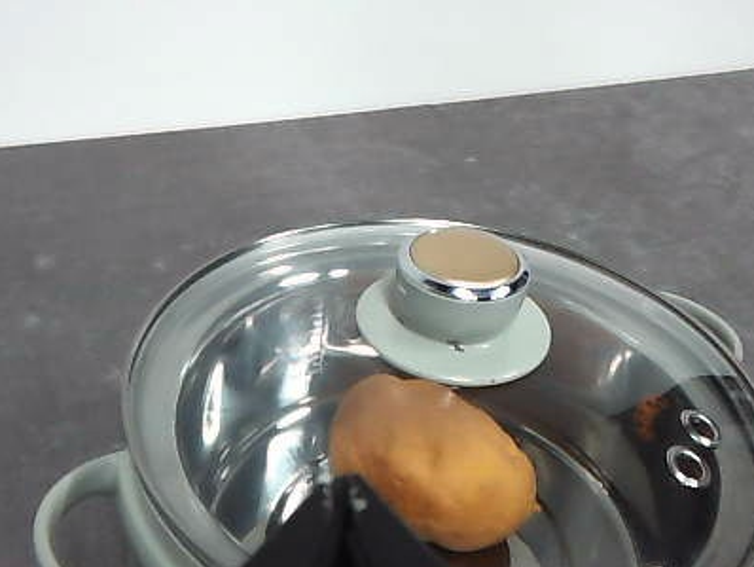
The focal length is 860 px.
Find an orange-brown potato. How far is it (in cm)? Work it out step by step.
Location: (430, 452)
Edges: (345, 395), (519, 524)
Apparent span = √((519 − 345)² + (524 − 395)²) = 217 px
True span ≈ 8.3 cm
Depth = focal length × true span / apparent span = 860 × 8.3 / 217 = 32.9 cm
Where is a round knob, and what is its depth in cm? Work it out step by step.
Location: (461, 283)
Edges: (397, 268), (520, 301)
Apparent span = √((520 − 397)² + (301 − 268)²) = 127 px
True span ≈ 4.2 cm
Depth = focal length × true span / apparent span = 860 × 4.2 / 127 = 28.4 cm
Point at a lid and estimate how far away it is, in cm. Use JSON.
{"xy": [641, 423], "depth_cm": 37.0}
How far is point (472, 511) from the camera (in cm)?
32.0
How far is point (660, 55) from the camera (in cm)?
100.4
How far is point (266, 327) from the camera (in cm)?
39.1
